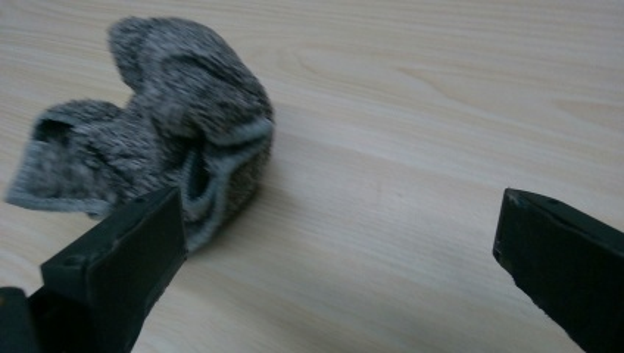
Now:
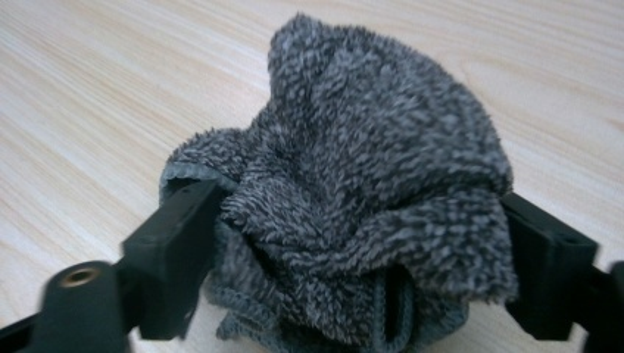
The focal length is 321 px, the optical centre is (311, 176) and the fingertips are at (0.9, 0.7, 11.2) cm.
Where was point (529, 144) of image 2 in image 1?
[340, 94]
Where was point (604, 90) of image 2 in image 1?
[395, 50]
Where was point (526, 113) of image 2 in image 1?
[339, 74]
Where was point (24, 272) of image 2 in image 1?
out of view
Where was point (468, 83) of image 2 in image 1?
[300, 62]
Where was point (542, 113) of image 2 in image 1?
[351, 72]
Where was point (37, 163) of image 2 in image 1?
out of view
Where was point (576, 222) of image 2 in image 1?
[370, 136]
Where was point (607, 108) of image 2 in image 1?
[396, 61]
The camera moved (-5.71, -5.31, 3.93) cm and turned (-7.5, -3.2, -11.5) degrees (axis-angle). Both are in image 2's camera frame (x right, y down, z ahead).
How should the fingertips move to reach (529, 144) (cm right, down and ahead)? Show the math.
In image 1: (340, 94)
Lens distortion: small
With the camera's turn undone = (340, 94) rotated by (7.5, 3.2, 11.5) degrees = (381, 57)
Parallax in x = 381 − 529 = -148 px
Pixels from centre = 381 − 311 = 70 px
Depth = (focal length × move right − pixels from centre × move ahead) / parallax = (321 × (-5.71) − 70 × 3.93) / (-148) = (-1832.91 − 275.1) / (-148) = -2108.01 / (-148) = 14.2 cm
Right of the camera = (x − centre x) × depth / focal length = (529 − 311) × 14.2 / 321 = 9.6 cm
Down from the camera = (y − centre y) × depth / focal length = (144 − 176) × 14.2 / 321 = -1.4 cm
From the fingertips = (right, down, depth) − fingertips = (9.6, -1.4, 14.2) − (0.9, 0.7, 11.2) = (8.7, -2.1, 3.0) cm
Would the fingertips close on that exact spot? no
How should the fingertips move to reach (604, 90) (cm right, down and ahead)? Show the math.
In image 1: (395, 50)
Lens distortion: small
With the camera's turn undone = (395, 50) rotated by (7.5, 3.2, 11.5) degrees = (450, 19)
Parallax in x = 450 − 604 = -154 px
Pixels from centre = 450 − 311 = 139 px
Depth = (focal length × move right − pixels from centre × move ahead) / parallax = (321 × (-5.71) − 139 × 3.93) / (-154) = (-1832.91 − 546.27) / (-154) = -2379.18 / (-154) = 15.4 cm
Right of the camera ≈ 14.2 cm
Down from the camera ≈ -4.2 cm
From the fingertips = (right, down, depth) − fingertips = (14.2, -4.2, 15.4) − (0.9, 0.7, 11.2) = (13.3, -4.9, 4.2) cm
Would the fingertips close on that exact spot? no
